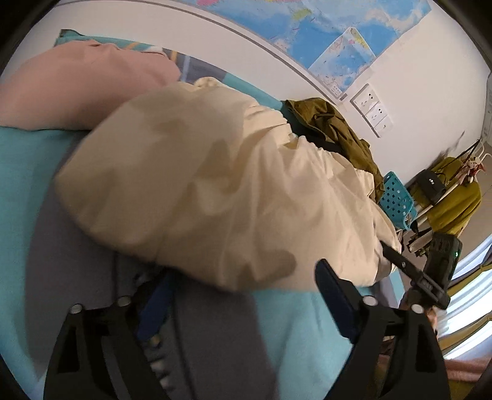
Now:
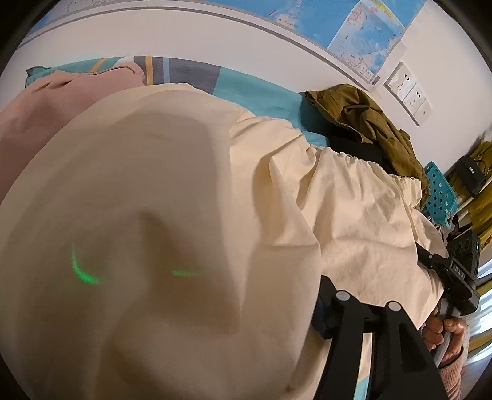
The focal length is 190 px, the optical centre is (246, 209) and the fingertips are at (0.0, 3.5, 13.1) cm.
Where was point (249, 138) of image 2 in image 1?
[258, 118]
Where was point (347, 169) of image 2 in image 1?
[316, 151]
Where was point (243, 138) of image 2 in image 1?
[254, 118]
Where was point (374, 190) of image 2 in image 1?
[334, 169]
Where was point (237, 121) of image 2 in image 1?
[249, 106]
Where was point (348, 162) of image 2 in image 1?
[316, 148]
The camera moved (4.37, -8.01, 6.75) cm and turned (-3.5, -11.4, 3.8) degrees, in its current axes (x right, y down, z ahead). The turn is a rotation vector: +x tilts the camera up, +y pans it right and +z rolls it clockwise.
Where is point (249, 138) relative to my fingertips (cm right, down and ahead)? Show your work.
Same point in image 1: (258, 118)
Lens distortion: too large to triangulate
Depth ~ 14.6 cm
Right of the camera ~ 0.3 cm
Down from the camera ~ -5.8 cm
From the fingertips = (right, down, depth) - fingertips = (0.3, -5.8, 14.6) - (0.0, 3.5, 13.1) = (0.3, -9.3, 1.5) cm
Would the fingertips close on that exact spot? no
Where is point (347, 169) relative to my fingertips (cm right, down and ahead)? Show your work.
Same point in image 1: (316, 151)
Lens distortion: too large to triangulate
Depth ~ 18.8 cm
Right of the camera ~ 11.4 cm
Down from the camera ~ -4.6 cm
From the fingertips = (right, down, depth) - fingertips = (11.4, -4.6, 18.8) - (0.0, 3.5, 13.1) = (11.4, -8.1, 5.7) cm
Would the fingertips close on that exact spot? no
